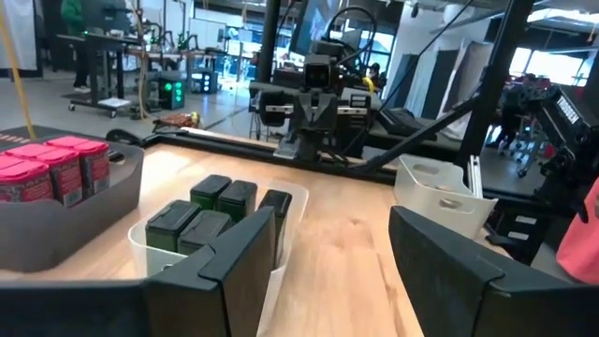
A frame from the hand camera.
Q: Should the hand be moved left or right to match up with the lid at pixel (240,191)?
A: Compared with the jaws, the lid at pixel (240,191) is off to the left.
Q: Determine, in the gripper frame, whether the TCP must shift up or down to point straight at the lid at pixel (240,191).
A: In the gripper's own frame, pointing straight at the lid at pixel (240,191) requires the gripper to move down.
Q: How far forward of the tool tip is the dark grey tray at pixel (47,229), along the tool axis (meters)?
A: In the gripper's forward direction, the gap from the tips to the dark grey tray at pixel (47,229) measures 0.158 meters.
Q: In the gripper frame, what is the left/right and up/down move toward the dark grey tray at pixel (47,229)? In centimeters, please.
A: The sideways and vertical offset from the gripper's axis to the dark grey tray at pixel (47,229) is 25.9 centimeters left and 9.8 centimeters down.
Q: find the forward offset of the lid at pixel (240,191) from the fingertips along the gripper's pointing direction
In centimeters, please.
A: Depth-wise, along the approach, the lid at pixel (240,191) lies in front of the fingers by 22.9 centimeters.
